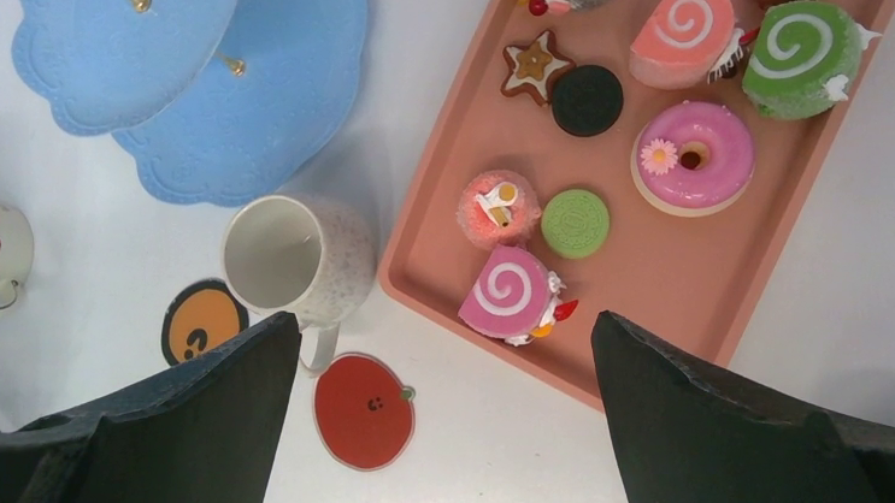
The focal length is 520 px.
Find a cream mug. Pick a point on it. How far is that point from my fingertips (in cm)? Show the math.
Where the fingertips would meet: pixel (445, 321), depth: about 14.9 cm
Cream mug: pixel (280, 256), depth: about 37.1 cm
Forward = object depth - fingertip depth = 37.1 - 14.9 = 22.2 cm
Right of the fingertips: about -12.1 cm
Down from the fingertips: about -2.1 cm
Straight-line distance = sqrt(forward^2 + right^2 + down^2) = sqrt(22.2^2 + (-12.1)^2 + (-2.1)^2) = 25.4 cm
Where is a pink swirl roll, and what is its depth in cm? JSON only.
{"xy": [505, 291], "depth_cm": 32.7}
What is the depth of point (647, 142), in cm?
31.7
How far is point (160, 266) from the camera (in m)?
0.465
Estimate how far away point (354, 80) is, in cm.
40.9
